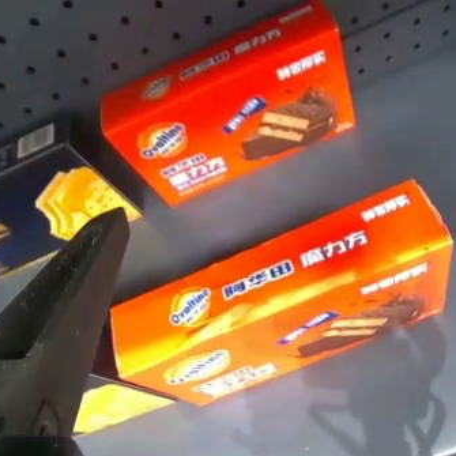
**How long would the orange box at 339,281 be if I held it up to a ruler in centimeters?**
Roughly 17.3 cm

**What distance separates the orange box at 339,281 from the camera in centimeters?**
Roughly 21.2 cm

